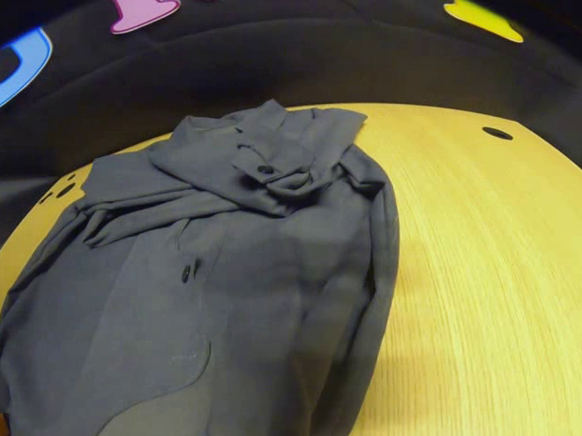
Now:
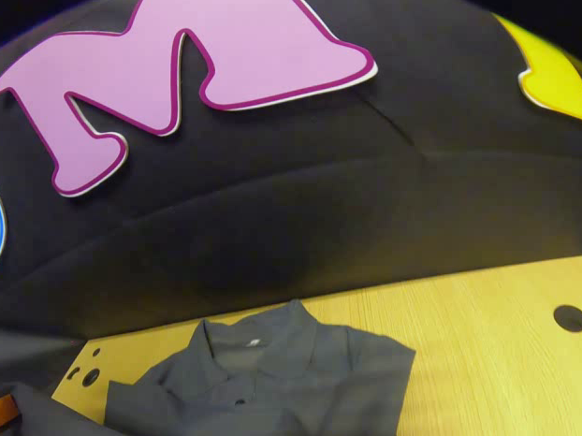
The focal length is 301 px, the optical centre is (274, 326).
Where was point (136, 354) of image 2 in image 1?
hidden
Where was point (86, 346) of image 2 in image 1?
[59, 180]
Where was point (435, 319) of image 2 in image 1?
[379, 121]
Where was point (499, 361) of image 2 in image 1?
[430, 139]
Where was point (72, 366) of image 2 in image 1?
[44, 195]
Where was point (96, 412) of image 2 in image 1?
[75, 205]
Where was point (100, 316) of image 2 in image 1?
[91, 135]
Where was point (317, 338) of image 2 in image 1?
[285, 124]
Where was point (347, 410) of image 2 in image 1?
[311, 139]
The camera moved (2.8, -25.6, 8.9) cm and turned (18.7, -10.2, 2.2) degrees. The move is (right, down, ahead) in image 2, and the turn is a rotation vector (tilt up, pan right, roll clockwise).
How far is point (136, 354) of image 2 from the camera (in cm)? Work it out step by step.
Same point in image 1: hidden, so can't triangulate
Depth by eye ≈ 54.4 cm
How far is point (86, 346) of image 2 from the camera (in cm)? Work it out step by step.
Same point in image 1: (59, 180)
Lens distortion: too large to triangulate
Depth by eye ≈ 66.3 cm
